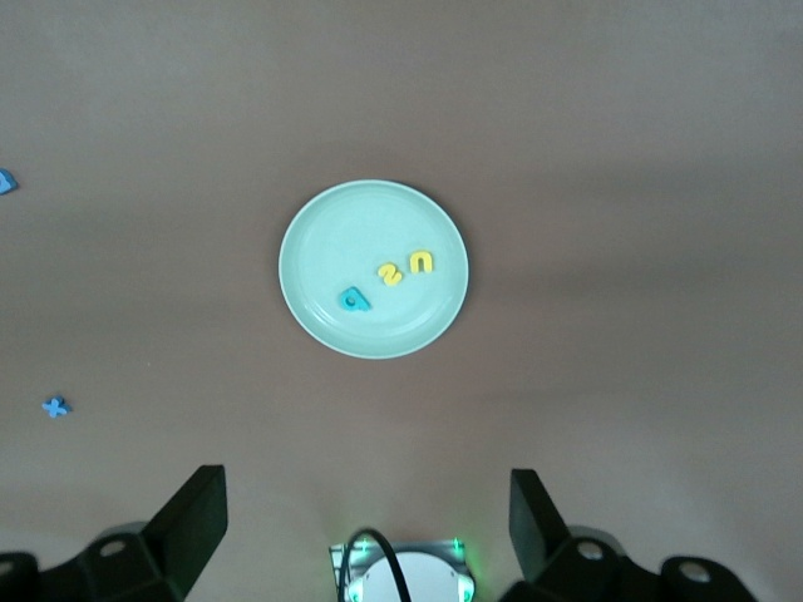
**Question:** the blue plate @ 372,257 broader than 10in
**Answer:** no

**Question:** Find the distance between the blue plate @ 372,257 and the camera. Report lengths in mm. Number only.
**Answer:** 521

